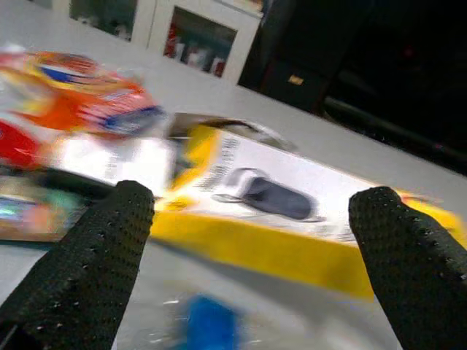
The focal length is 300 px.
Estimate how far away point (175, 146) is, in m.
0.263
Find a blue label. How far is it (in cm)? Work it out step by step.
Pixel: (207, 324)
Edge pixels: (187, 323), (238, 323)
Span in pixels = 238 - 187 = 51 px
Real span: about 2.2 cm
Distance from the camera = focal length * real span / span in pixels = 300 * 2.2 / 51 = 12.9 cm
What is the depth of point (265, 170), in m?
0.235
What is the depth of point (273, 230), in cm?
16.0
